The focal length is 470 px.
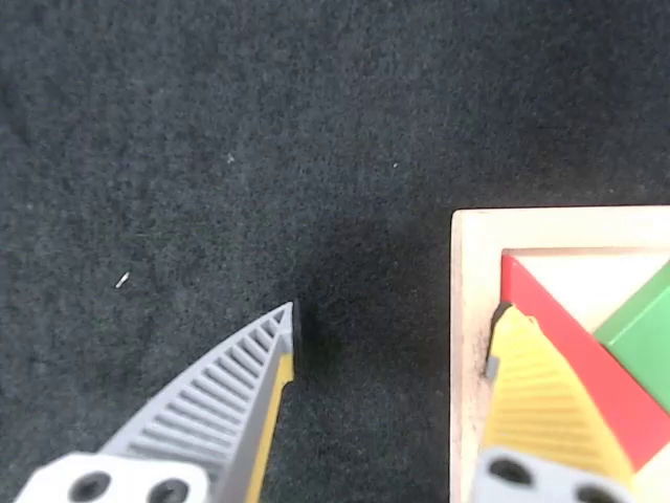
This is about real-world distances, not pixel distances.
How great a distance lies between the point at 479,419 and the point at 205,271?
3.09 inches

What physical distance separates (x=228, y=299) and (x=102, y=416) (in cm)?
4.6

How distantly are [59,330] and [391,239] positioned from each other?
0.290 ft

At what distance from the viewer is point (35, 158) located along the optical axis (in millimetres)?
117

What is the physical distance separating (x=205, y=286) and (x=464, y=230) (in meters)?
0.067

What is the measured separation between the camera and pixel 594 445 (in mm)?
79

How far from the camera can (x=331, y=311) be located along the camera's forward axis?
0.125 metres

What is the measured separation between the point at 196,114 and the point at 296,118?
2.5 centimetres

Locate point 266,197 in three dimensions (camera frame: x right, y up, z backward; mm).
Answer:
(-15, 12, -120)

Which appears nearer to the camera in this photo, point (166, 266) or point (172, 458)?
point (172, 458)

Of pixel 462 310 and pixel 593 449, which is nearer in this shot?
pixel 593 449

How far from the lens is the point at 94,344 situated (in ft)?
0.405

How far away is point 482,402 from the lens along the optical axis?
119mm

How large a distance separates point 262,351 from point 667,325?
101 millimetres

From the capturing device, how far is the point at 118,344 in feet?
0.405

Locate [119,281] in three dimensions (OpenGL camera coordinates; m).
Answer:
(-0.052, -0.009, -0.122)

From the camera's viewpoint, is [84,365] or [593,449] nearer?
[593,449]

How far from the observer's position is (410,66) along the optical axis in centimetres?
11.8

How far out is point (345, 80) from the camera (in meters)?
0.117

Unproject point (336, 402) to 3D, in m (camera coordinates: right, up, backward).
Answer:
(0.003, -0.042, -0.128)

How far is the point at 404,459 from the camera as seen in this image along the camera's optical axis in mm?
131
